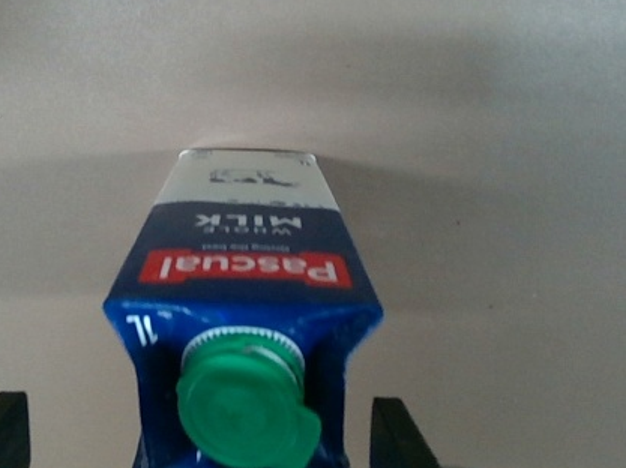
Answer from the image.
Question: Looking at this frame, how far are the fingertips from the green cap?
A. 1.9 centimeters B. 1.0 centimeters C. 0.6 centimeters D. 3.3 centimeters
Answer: D

